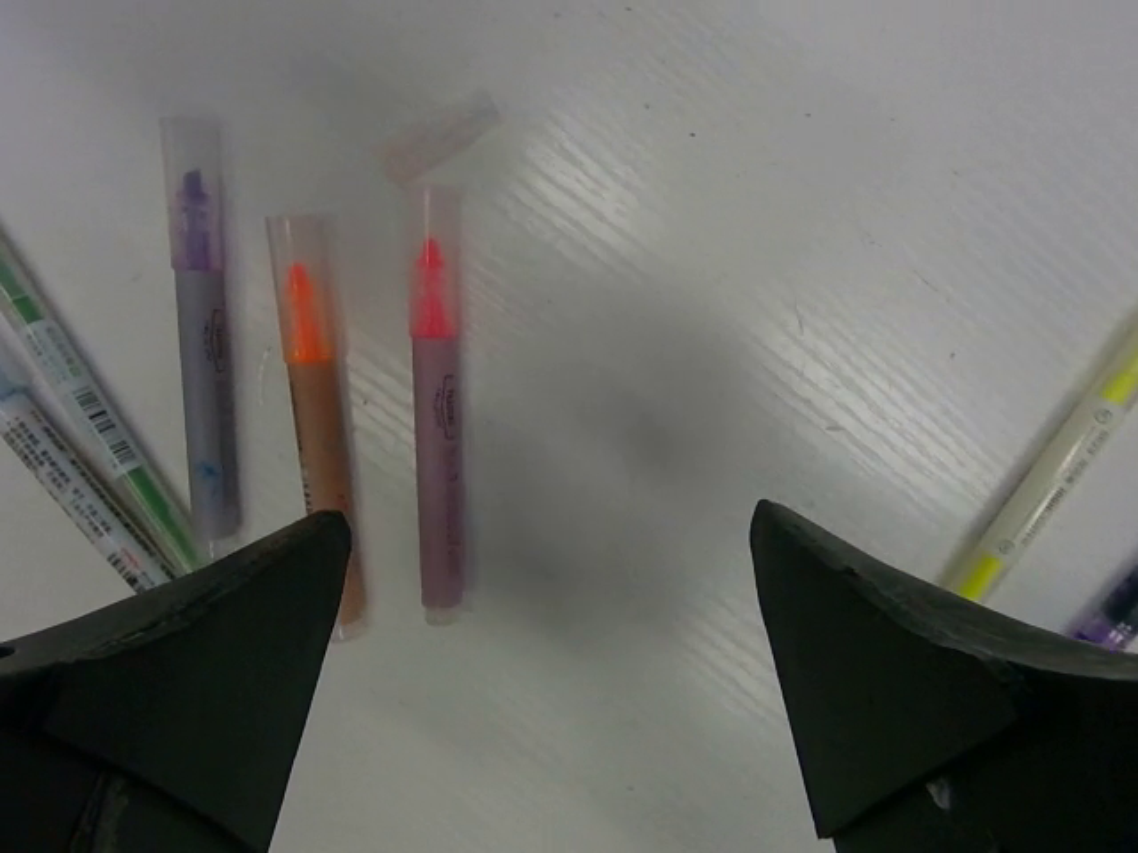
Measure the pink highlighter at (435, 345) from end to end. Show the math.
Real span ~ 12.2 cm
Endpoints: (433, 185), (440, 622)
Span in pixels = sqrt((440 - 433)**2 + (622 - 185)**2) = 437 px
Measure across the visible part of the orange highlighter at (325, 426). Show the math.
Real span ~ 1.3 cm
Endpoints: (295, 430), (344, 424)
Span in pixels = sqrt((344 - 295)**2 + (430 - 424)**2) = 49 px
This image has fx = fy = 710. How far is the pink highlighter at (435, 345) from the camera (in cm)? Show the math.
Distance = focal length * real span / span in pixels = 710 * 12.2 / 437 = 19.8 cm
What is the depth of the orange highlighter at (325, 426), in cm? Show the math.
Distance = focal length * real span / span in pixels = 710 * 1.3 / 49 = 18.8 cm
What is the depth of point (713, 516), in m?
0.19
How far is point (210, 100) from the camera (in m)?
0.18
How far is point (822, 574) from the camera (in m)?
0.11
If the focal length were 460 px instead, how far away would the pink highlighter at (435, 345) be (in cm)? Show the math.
Distance = focal length * real span / span in pixels = 460 * 12.2 / 437 = 12.8 cm
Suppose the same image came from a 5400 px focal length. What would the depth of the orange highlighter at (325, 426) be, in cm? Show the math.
Distance = focal length * real span / span in pixels = 5400 * 1.3 / 49 = 143.3 cm
